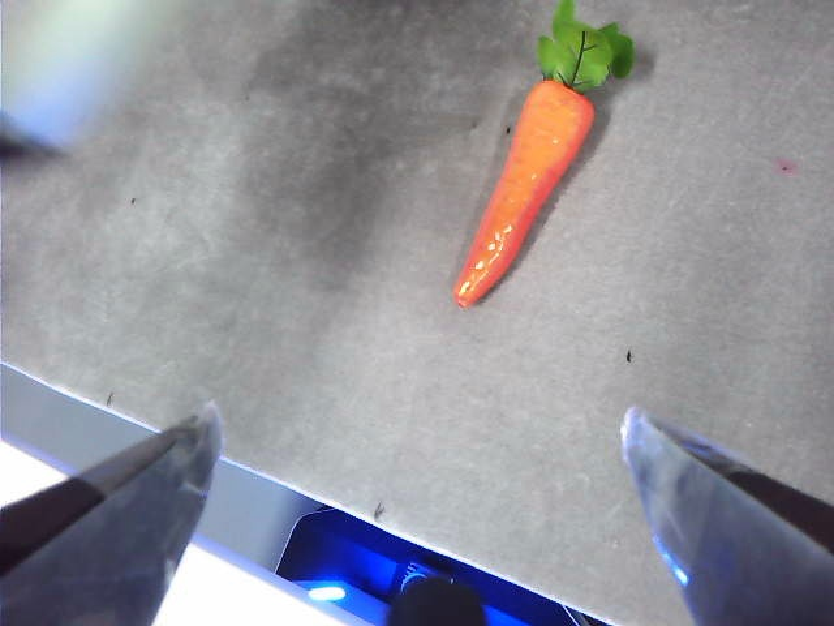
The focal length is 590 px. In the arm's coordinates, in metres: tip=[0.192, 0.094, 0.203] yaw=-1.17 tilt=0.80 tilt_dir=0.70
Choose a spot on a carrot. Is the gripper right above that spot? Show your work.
Carrot: at (557, 116)
Going straight down, the gripper lands at: (531, 495)
Gap right in the image: about 0.032 m
Gap up in the image: about 0.201 m
Image right, in the arm's axes = (cos(yaw), sin(yaw)) = (cos(-1.17), sin(-1.17)) = (0.390, -0.921)
Image up, in the arm's axes = (-sin(yaw), cos(yaw)) = (0.921, 0.390)
Move = gap right * image right + gap up * image up = 0.032 * (0.390, -0.921) + 0.201 * (0.921, 0.390) = (0.198, 0.049) m
New position = tip + move = (0.192, 0.094) + (0.198, 0.049) = (0.390, 0.143) m
Length of the move = sqrt(0.198^2 + 0.049^2) = 0.204 m
Lined up (within 0.02 m)? 0.204 >= 0.02, so no
